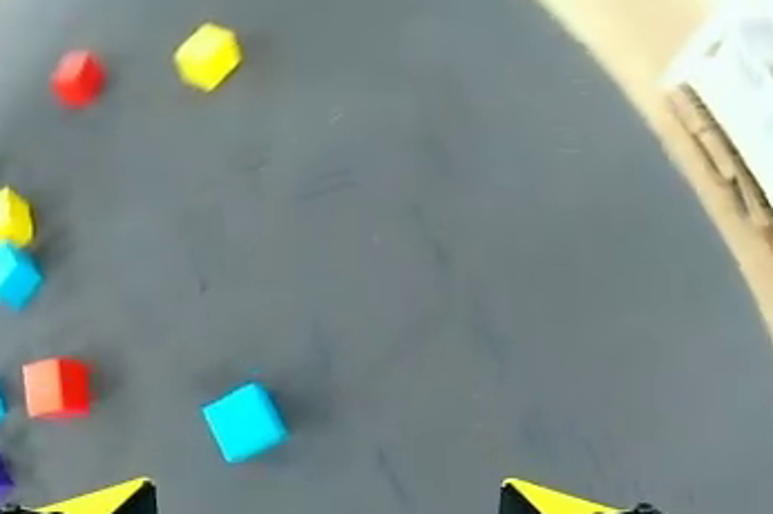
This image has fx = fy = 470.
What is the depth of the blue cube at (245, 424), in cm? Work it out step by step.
Physical size ≈ 3.2 cm
Edges: (230, 394), (259, 452)
Size in the image = sqrt((259 - 230)^2 + (452 - 394)^2) = 65 px
Distance from the camera = focal length * physical size / size in the image = 470 * 3.2 / 65 = 23.1 cm
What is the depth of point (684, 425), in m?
0.237
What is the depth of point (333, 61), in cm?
31.5
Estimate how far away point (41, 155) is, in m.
0.313
